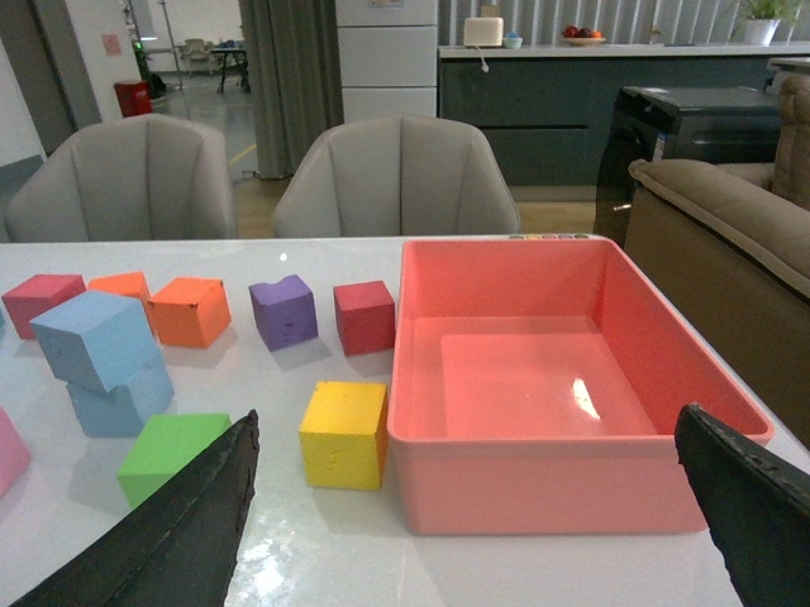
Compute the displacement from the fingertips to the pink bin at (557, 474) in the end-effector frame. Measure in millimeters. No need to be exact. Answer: 92 millimeters right; 192 millimeters down; 158 millimeters forward
